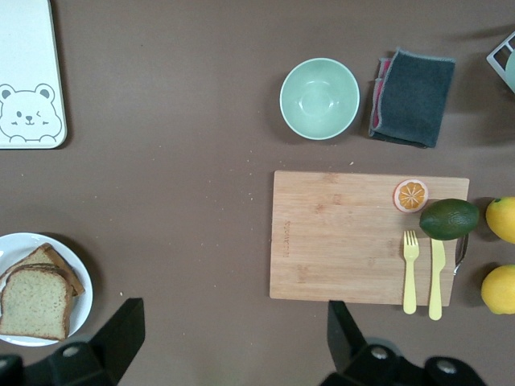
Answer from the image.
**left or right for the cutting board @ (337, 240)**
right

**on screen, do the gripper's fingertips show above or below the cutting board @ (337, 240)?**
below

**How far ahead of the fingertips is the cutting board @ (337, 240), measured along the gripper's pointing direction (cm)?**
37.9

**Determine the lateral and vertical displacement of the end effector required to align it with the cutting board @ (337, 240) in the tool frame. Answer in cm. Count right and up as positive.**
[15.2, -6.7]

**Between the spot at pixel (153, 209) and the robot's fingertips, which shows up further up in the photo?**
the spot at pixel (153, 209)

